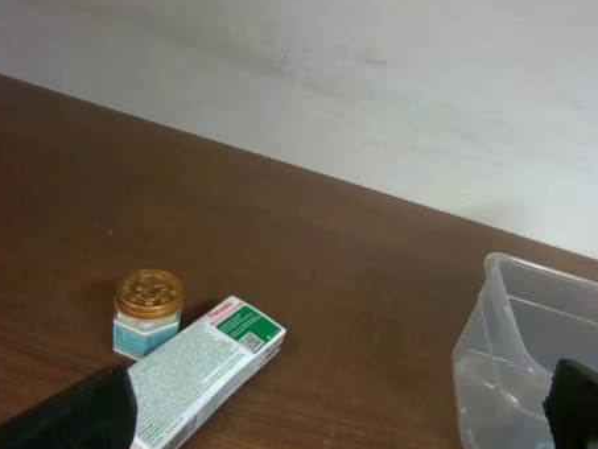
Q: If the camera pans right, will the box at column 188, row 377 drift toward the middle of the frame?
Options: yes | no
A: no
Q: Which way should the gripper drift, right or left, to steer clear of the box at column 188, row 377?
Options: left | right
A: right
